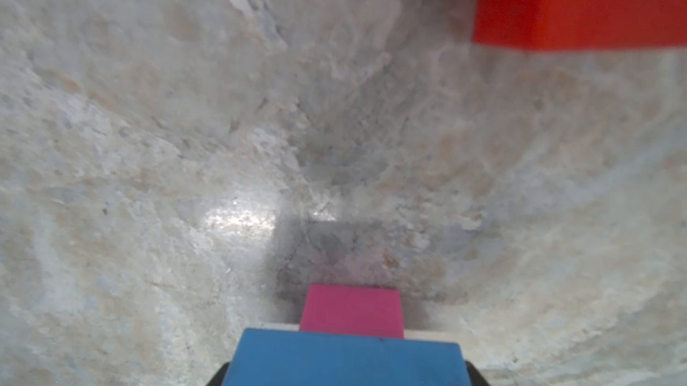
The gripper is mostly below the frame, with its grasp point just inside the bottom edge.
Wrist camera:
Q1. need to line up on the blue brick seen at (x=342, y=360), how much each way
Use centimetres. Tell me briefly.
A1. Move 0.3 cm left and 2.1 cm up.

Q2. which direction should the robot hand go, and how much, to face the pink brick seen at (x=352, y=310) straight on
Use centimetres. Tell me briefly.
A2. You'd go 0.1 cm left and 1.3 cm up.

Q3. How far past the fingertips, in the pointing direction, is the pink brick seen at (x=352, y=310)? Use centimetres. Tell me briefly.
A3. 1.3 cm.

